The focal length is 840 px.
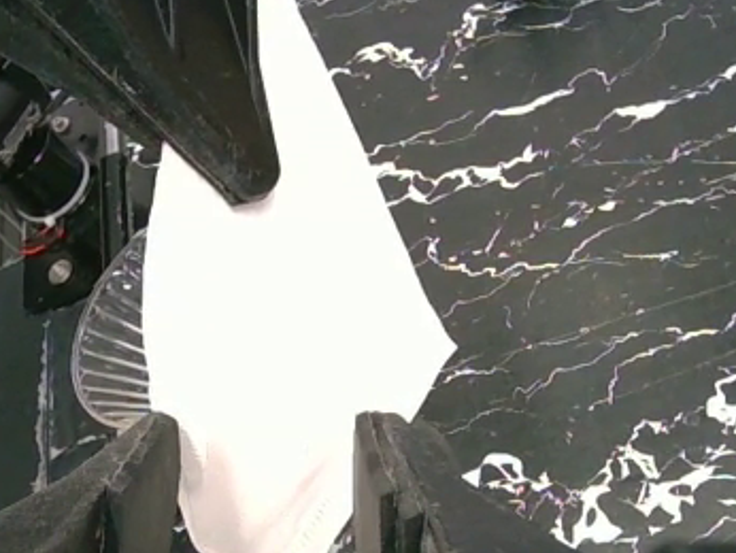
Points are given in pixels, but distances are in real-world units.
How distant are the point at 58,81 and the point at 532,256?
363 millimetres

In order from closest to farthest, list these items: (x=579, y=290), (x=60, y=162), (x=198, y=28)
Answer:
(x=198, y=28) < (x=579, y=290) < (x=60, y=162)

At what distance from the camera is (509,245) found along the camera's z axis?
1.618 feet

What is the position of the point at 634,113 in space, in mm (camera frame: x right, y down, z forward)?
(157, -95, 512)

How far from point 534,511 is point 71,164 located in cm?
40.5

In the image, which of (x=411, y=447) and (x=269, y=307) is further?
(x=269, y=307)

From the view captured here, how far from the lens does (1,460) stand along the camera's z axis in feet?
1.749

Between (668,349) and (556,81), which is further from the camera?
(556,81)

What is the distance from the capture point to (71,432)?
0.528 m

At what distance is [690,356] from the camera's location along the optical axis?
0.428 metres

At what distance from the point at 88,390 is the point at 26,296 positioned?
0.351 m

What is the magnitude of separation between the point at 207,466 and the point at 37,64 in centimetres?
8.3

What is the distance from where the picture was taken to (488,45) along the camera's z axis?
0.577 metres

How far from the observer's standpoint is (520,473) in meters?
0.424

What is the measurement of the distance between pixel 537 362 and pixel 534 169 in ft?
0.416

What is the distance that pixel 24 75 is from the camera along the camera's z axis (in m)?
0.530

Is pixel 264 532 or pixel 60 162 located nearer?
pixel 264 532

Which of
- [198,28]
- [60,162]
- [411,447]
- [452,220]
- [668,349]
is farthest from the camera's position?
[60,162]

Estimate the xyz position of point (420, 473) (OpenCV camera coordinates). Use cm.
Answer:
(0.7, 2.6, 10.8)

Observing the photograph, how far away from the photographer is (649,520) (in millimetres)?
394

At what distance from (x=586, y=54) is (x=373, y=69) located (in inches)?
5.68

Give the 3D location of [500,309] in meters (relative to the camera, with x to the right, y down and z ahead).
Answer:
(0.074, 0.019, 0.474)

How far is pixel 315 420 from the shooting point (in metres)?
0.172
